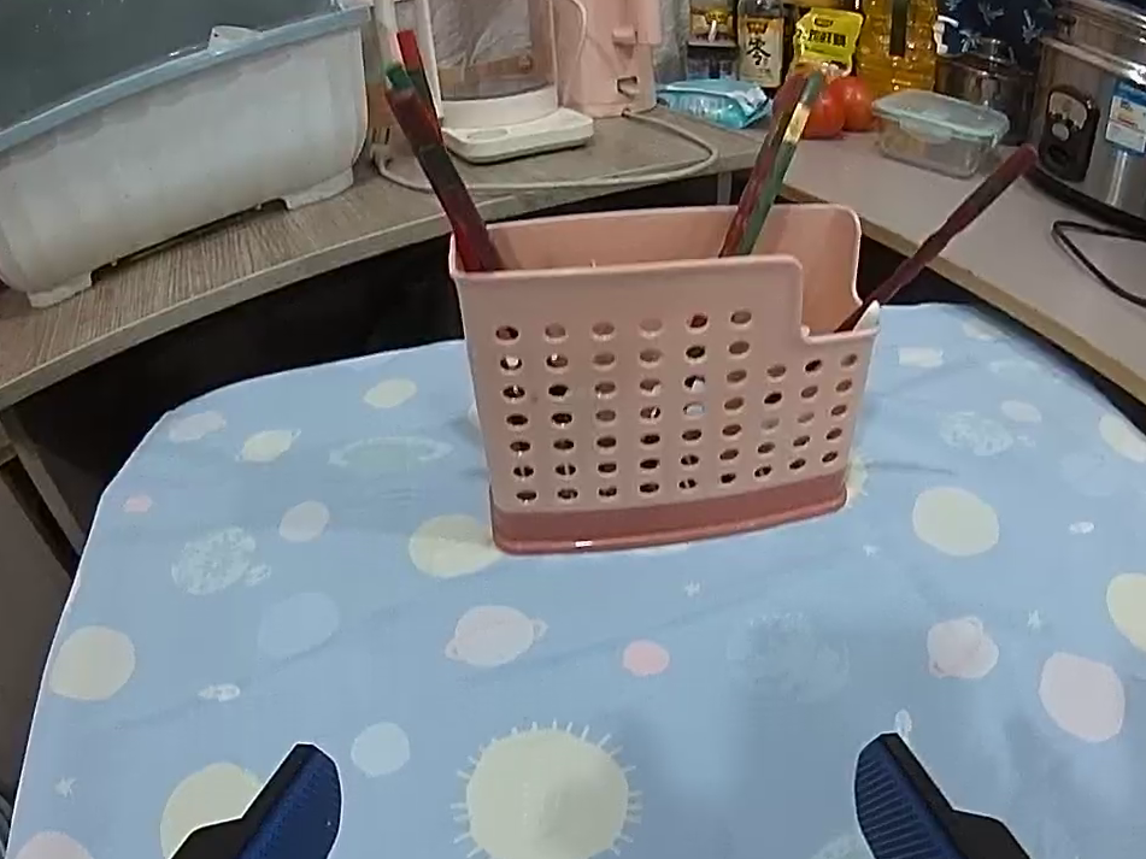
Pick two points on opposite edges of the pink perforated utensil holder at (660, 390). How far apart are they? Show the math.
Actual span ≈ 15.8 cm
Edge pixels: (652, 210), (691, 539)
Span in pixels = √((691 - 652)² + (539 - 210)²) = 331 px
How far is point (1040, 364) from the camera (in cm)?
48.1
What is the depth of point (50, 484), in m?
0.54
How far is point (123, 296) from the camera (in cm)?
50.5
